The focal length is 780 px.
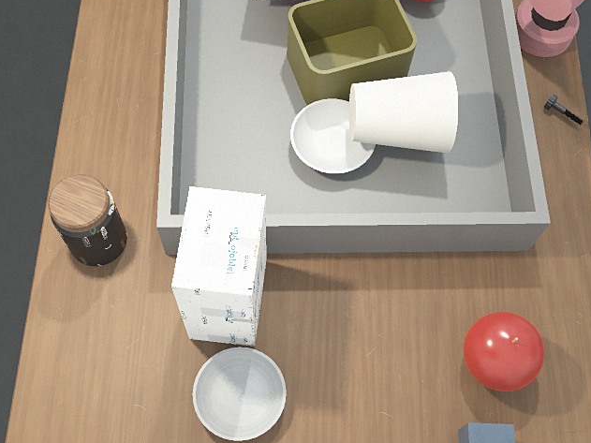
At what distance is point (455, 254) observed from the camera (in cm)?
85.9

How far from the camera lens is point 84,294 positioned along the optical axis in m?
0.826

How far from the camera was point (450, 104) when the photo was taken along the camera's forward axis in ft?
2.684

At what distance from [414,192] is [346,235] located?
4.75 inches

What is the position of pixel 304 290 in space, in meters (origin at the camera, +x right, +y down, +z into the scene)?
(0.010, 0.075, 0.836)

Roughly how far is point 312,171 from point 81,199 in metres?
0.267

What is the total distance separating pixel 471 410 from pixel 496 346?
8.6 centimetres

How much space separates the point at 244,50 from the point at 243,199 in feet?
1.070

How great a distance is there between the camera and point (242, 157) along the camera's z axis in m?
0.896

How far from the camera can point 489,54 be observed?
960 millimetres

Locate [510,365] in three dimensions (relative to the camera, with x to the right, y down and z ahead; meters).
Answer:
(0.205, 0.137, 0.741)

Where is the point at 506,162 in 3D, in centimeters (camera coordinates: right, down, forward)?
(24.3, -6.8, 89.6)

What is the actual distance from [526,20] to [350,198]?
0.318m

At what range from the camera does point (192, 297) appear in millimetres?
680

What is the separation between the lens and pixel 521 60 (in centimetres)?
87.6

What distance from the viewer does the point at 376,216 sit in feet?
2.597

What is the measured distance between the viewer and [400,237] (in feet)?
2.688

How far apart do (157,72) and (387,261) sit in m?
0.361
